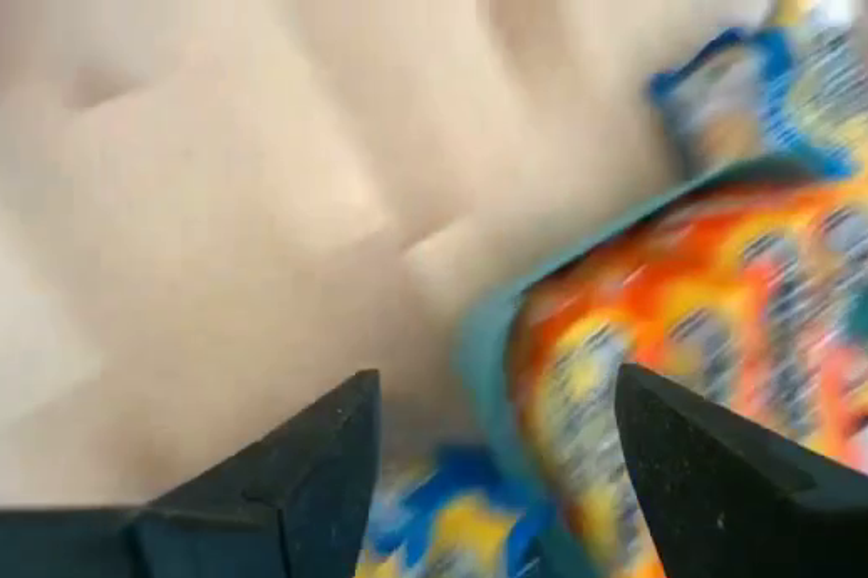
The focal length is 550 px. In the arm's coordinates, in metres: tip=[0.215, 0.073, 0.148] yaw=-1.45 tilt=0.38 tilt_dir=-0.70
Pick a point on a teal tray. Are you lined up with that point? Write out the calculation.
Teal tray: at (490, 362)
Spot straight below the gripper: (375, 303)
Error right in the picture: about 0.045 m
Error up in the picture: about -0.023 m
Picture right, in the arm's axes = (cos(yaw), sin(yaw)) = (cos(-1.45), sin(-1.45)) = (0.121, -0.993)
Picture up, in the arm's axes = (-sin(yaw), cos(yaw)) = (0.993, 0.121)
Move = error right * picture right + error up * picture up = 0.045 * (0.121, -0.993) + (-0.023) * (0.993, 0.121) = (-0.017, -0.047) m
Goal = tip + move = (0.215, 0.073) + (-0.017, -0.047) = (0.198, 0.026) m
Distance to move = sqrt((-0.017)^2 + (-0.047)^2) = 0.050 m
Lined up (within 0.02 m)? 0.050 >= 0.02, so no
